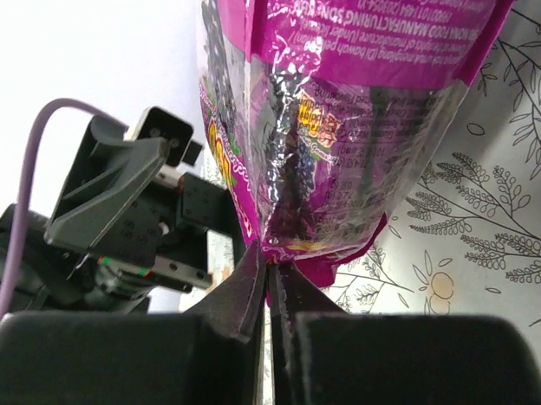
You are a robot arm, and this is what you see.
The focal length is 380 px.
**Question:** Must the end effector translate rightward to align with the purple grape candy bag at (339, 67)?
**Answer:** Yep.

